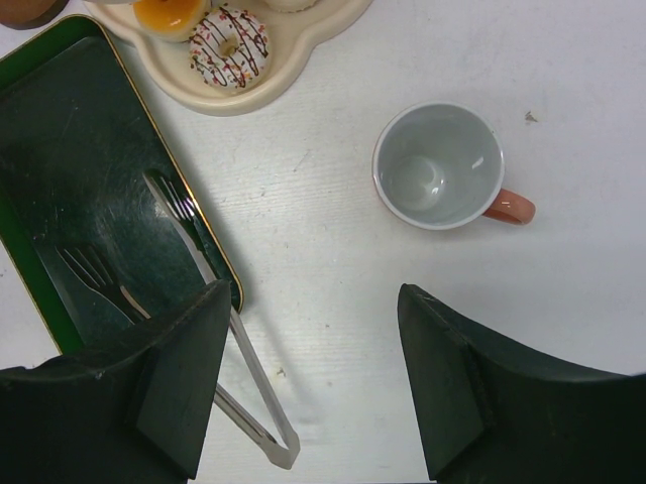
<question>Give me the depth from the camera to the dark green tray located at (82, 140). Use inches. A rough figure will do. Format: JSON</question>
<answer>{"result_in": 15}</answer>
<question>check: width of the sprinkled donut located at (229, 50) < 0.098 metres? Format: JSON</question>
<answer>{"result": true}</answer>
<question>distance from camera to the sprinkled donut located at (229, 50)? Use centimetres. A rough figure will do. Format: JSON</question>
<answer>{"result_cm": 33}</answer>
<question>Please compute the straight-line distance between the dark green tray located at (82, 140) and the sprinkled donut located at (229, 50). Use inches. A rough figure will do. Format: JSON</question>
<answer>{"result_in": 7}</answer>
